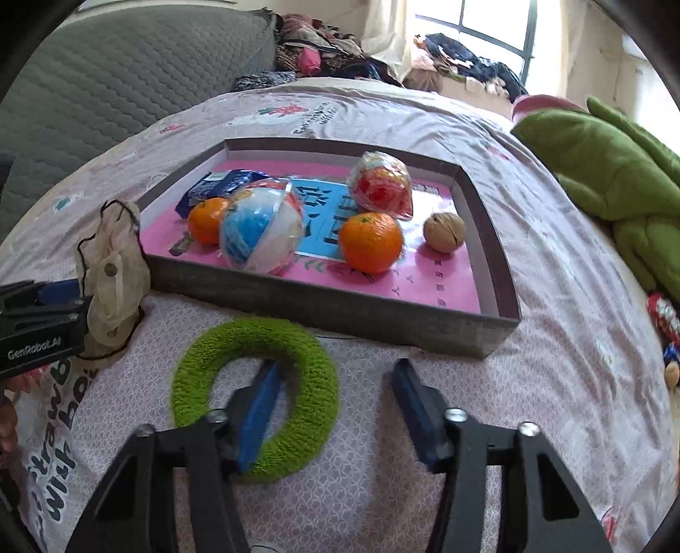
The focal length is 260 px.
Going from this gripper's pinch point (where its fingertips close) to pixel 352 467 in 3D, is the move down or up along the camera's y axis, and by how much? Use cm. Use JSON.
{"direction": "down", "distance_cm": 3.4}

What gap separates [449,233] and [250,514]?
0.196 meters

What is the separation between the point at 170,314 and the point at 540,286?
0.275 meters

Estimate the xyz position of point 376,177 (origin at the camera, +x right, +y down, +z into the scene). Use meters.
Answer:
(0.028, -0.087, 0.174)

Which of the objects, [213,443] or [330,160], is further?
[330,160]

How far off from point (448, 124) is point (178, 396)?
2.160 ft

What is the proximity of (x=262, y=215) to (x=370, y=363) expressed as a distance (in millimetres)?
91

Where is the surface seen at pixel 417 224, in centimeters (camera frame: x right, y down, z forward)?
(6.7, -6.1, 20.5)

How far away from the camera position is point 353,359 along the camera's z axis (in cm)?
12.7

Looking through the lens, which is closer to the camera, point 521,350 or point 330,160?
point 521,350

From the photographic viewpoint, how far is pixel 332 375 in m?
0.101

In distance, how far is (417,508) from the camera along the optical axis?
0.080 metres

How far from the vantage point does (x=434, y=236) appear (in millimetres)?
172

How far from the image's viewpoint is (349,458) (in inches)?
3.74

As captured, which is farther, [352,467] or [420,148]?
[420,148]

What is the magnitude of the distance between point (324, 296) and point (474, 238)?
0.475 ft

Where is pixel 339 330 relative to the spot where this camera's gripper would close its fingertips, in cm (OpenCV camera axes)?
(0.0, -2.0, 0.5)

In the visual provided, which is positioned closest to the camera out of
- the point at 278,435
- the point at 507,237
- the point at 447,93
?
the point at 278,435

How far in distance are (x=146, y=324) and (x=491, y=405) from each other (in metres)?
0.205

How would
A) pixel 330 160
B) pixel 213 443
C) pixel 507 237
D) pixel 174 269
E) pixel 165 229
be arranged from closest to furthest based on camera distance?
pixel 213 443
pixel 174 269
pixel 165 229
pixel 507 237
pixel 330 160

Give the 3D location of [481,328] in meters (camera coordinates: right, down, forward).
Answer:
(0.071, 0.015, 0.115)

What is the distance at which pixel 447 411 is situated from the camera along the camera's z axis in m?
0.077

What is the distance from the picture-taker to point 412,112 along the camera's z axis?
19.58 inches

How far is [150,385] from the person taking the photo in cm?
10.6

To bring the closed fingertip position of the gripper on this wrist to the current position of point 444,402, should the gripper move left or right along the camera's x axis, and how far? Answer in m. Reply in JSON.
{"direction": "right", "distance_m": 0.038}

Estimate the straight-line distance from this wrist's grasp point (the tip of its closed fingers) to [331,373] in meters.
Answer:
0.029

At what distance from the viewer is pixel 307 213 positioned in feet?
0.675
